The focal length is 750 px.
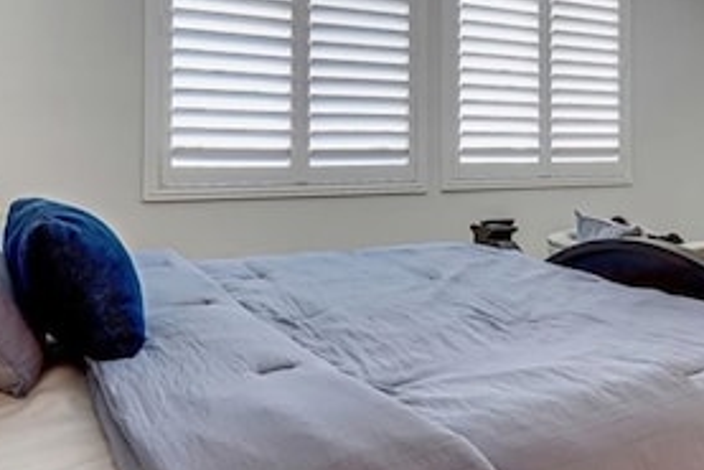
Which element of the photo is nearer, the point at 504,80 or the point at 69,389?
the point at 69,389

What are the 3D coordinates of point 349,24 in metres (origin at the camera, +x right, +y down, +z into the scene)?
(0.00, -1.20, 4.27)

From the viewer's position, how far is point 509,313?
6.17 feet

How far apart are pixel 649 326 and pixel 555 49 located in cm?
360

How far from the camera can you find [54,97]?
3852mm

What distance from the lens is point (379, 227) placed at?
14.8 feet

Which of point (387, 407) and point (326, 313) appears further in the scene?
point (326, 313)

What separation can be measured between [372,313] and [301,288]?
0.38m

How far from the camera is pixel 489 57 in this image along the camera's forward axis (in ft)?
15.3

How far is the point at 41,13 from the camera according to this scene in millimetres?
3792

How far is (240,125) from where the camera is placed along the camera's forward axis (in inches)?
162

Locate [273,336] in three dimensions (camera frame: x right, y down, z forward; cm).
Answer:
(-14, 20, 161)

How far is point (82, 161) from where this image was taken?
3928mm

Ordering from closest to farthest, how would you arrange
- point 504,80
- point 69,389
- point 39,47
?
point 69,389
point 39,47
point 504,80

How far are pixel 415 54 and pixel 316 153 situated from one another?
33.4 inches

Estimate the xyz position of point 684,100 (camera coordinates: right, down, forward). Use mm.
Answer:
(2546, -1022, 5326)

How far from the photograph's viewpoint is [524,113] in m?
4.79

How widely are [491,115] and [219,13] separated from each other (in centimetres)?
174

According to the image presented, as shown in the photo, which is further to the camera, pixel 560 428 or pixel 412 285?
pixel 412 285

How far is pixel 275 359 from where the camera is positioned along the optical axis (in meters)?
1.42

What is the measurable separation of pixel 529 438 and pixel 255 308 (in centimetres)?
106

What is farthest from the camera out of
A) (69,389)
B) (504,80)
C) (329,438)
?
(504,80)

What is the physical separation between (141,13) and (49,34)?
406 millimetres
